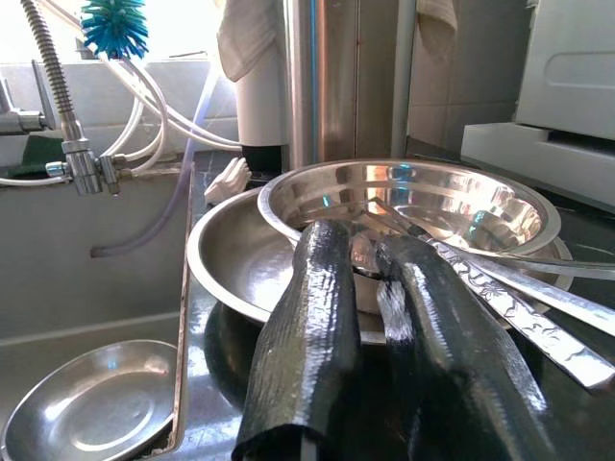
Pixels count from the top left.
What depth would a depth sensor at the camera report for the spot at x=56, y=91?
Close to 34.4 centimetres.
Find the distance between the spot at x=92, y=115 and the camera.
I'd say 48.2 centimetres.
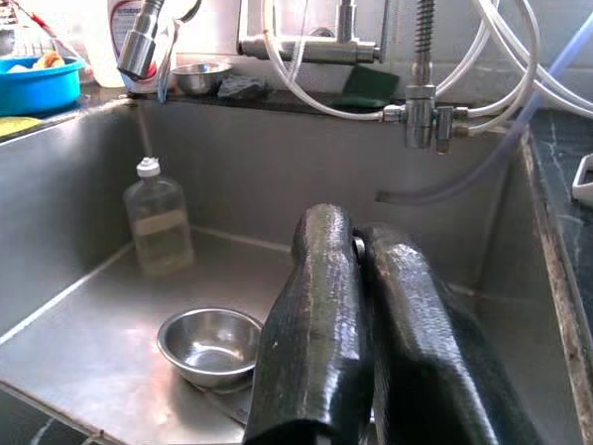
What depth would a depth sensor at the camera report for the spot at x=281, y=37?
Close to 48.7 centimetres.
Find the distance between the spot at x=107, y=304 and the camera.
I'd say 53.3 centimetres.
